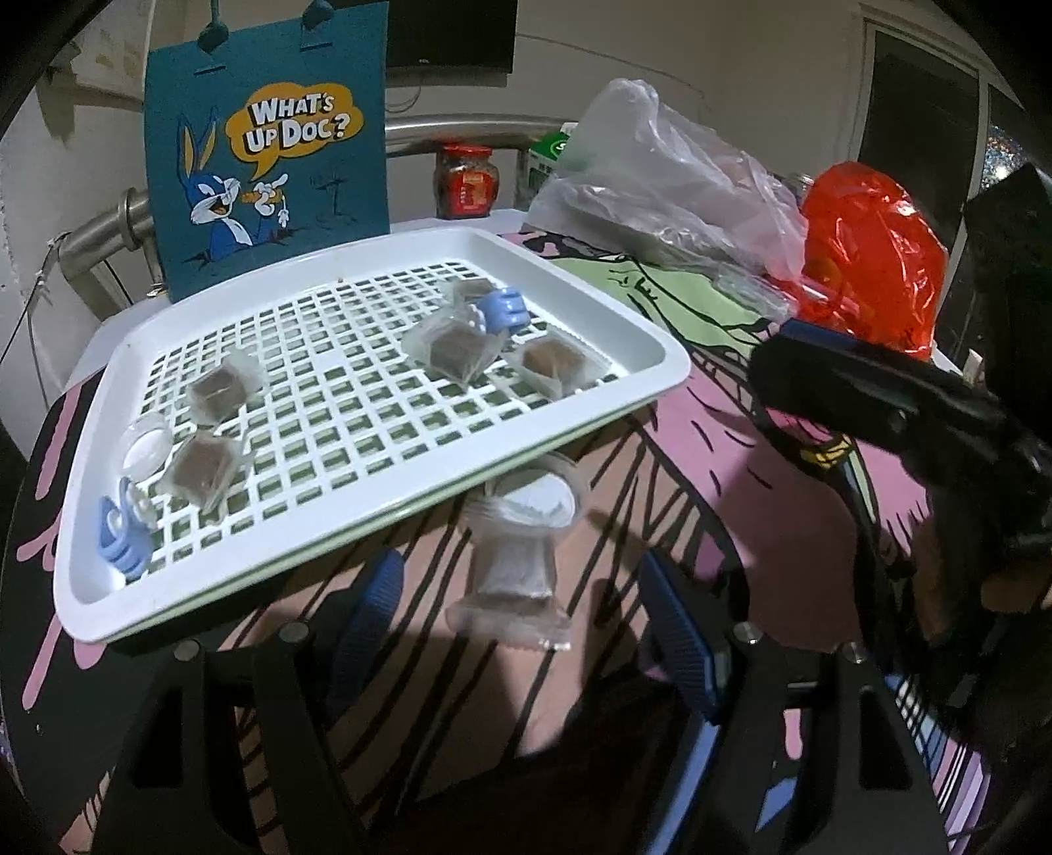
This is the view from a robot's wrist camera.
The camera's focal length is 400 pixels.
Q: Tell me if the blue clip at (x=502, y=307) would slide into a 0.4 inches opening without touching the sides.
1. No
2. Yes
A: 1
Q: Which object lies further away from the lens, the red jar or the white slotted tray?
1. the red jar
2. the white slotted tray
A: 1
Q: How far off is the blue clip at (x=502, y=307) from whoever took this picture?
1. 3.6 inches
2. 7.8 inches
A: 2
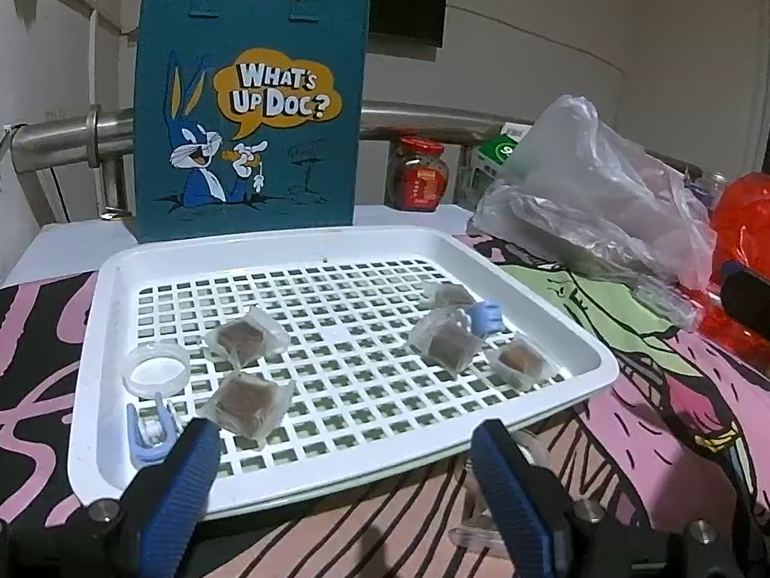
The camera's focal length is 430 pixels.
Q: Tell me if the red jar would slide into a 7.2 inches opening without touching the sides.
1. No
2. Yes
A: 2
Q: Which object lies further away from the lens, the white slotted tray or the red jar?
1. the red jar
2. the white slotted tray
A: 1
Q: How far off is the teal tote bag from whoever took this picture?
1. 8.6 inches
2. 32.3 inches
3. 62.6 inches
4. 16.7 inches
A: 4
